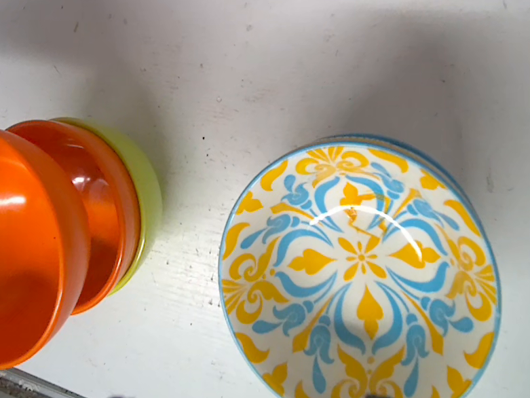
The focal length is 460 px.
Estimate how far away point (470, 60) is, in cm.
25.3
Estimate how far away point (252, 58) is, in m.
0.29
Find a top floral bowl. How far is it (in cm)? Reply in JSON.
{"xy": [356, 261], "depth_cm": 24.1}
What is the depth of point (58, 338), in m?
0.39
